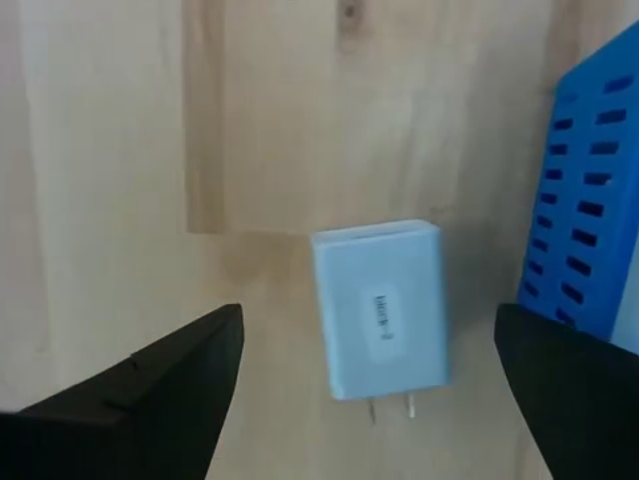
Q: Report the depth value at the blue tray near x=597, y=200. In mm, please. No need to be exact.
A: ~93 mm
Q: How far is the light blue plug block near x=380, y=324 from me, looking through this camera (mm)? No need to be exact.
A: ~121 mm
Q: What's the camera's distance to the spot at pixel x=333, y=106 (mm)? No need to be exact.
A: ~129 mm
